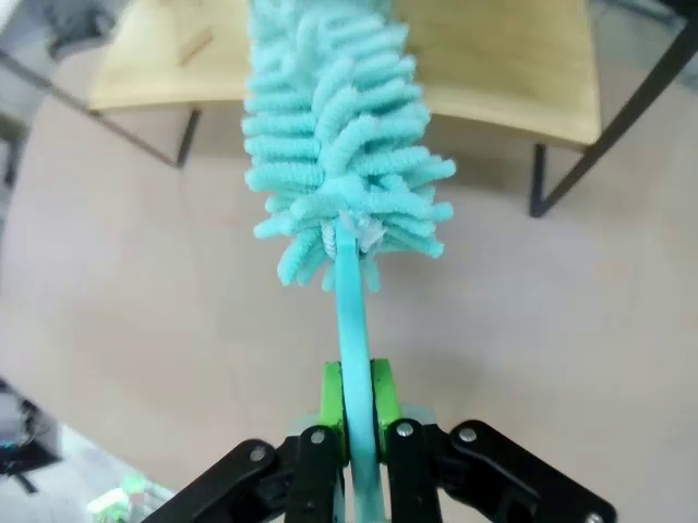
Taking depth into account, point (397, 147) and point (179, 147) are 446 millimeters apart.
The depth of point (397, 147) is 147 millimeters.
The distance from the camera to point (555, 342) is 320 millimeters.
The actual distance between point (208, 118) and point (555, 342) is close to 486 millimeters.
Of the two, point (295, 303) and point (484, 324), the one nearest the camera is point (484, 324).
